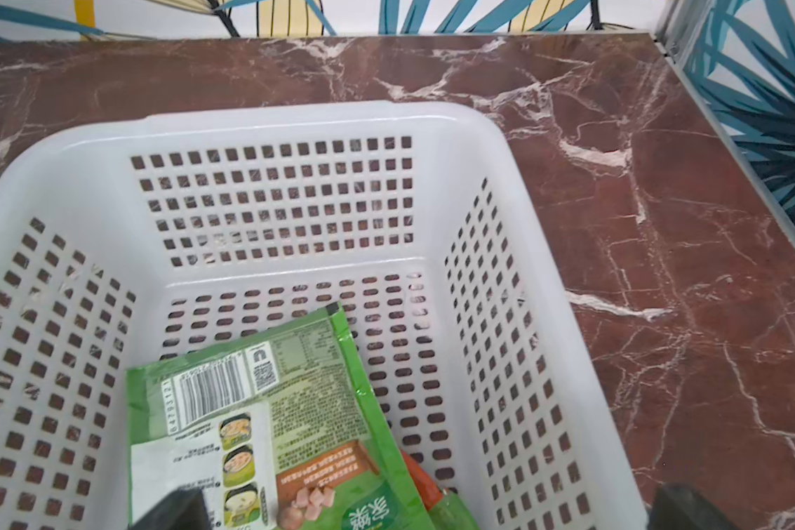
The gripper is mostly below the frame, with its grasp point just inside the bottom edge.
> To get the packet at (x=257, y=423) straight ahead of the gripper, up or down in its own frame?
You'd move down.
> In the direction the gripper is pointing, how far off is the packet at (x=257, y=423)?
12.2cm.
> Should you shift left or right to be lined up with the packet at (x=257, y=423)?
I'd say left.
